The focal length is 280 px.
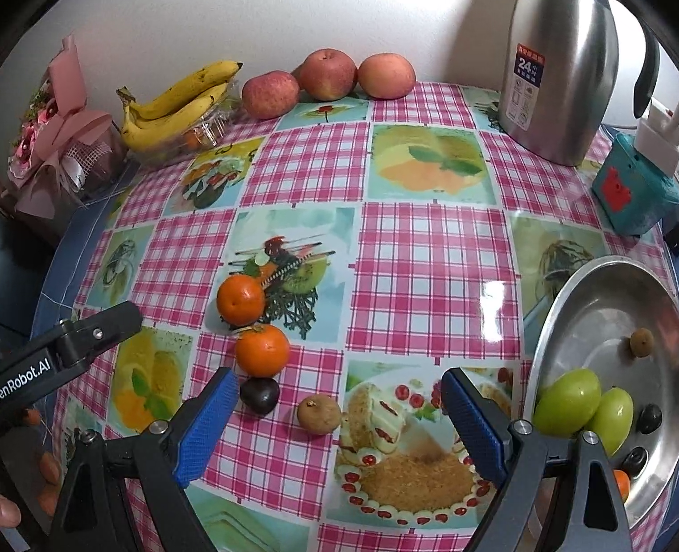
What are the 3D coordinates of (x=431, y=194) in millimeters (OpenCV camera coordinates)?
(77, -69, 215)

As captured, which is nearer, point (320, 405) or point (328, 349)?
point (320, 405)

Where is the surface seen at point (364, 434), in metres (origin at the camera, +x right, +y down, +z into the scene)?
(0.016, 0.098, 0.149)

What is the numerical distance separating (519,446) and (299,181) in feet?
0.832

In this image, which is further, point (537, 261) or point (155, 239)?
point (155, 239)

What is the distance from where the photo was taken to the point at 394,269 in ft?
0.630

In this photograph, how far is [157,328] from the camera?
0.693 feet

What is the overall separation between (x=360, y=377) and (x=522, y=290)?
0.133m

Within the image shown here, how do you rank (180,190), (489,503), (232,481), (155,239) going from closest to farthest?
(489,503) → (232,481) → (155,239) → (180,190)

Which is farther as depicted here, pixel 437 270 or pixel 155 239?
pixel 155 239

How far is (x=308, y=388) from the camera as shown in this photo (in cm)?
16.9

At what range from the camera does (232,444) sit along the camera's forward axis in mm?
157

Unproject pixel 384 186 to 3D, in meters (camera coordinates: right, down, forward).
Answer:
(0.039, -0.078, 0.226)

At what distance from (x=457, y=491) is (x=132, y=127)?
0.556 metres

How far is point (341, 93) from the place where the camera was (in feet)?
0.996

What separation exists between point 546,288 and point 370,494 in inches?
7.52

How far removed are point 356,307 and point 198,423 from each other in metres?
0.131

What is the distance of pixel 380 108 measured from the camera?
287 mm

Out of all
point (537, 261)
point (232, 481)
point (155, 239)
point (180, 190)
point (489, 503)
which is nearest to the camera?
point (489, 503)

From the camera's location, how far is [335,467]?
14.2 cm

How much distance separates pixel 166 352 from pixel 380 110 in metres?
0.343

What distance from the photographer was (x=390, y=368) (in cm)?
16.4

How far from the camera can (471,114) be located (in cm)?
26.2
